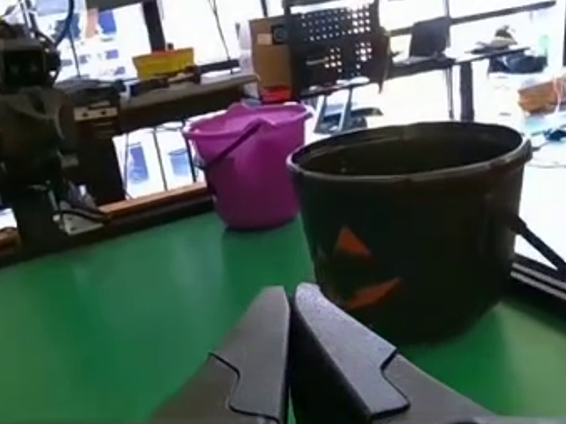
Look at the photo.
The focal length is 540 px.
Query: What's the distance to the spot at (x=139, y=172) from the camera position?
A. 2.99 m
B. 5.47 m
Result: A. 2.99 m
Query: How much further away from here is the spot at (x=358, y=32) than the spot at (x=361, y=254)?
A. 2.15 m
B. 4.20 m
Result: A. 2.15 m
Query: does the camera sit more than 9 m from the spot at (x=453, y=102)
A. No
B. Yes
Result: A. No
Query: distance camera the spot at (x=107, y=257)
A. 1.05 m
B. 1.68 m
C. 0.66 m
Result: C. 0.66 m
Query: Could you work out the distance between the spot at (x=139, y=172) and the spot at (x=485, y=77)?
A. 1.60 m
B. 3.28 m
C. 0.78 m
D. 0.38 m
Result: B. 3.28 m
Query: Guess how far the spot at (x=424, y=222) is from the lens.
A. 0.36 m
B. 0.08 m
C. 0.17 m
Result: A. 0.36 m
Query: I want to know how far the spot at (x=485, y=77) is from the camera.
A. 2.46 m
B. 4.83 m
Result: B. 4.83 m
